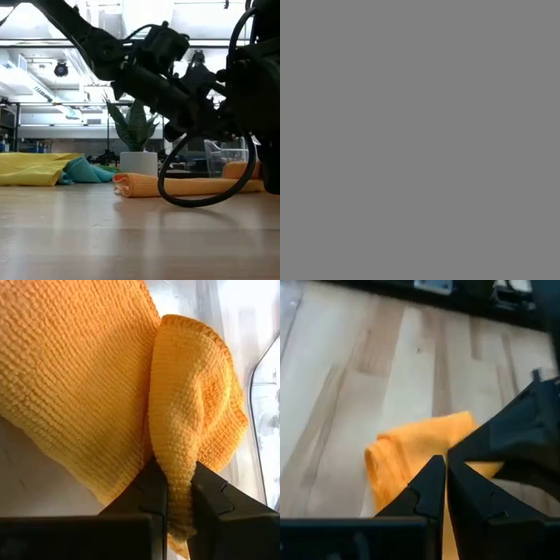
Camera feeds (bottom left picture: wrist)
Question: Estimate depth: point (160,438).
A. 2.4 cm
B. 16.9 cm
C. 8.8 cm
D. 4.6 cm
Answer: C.

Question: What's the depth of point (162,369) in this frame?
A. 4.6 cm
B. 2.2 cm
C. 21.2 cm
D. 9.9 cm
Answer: D.

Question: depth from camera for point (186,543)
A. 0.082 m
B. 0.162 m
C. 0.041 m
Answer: A.

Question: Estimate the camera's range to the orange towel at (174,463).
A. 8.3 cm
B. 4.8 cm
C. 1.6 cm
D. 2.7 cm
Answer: A.

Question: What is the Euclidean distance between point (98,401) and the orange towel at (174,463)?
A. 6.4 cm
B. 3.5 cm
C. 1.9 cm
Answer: B.

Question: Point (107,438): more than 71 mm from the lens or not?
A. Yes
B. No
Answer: A.

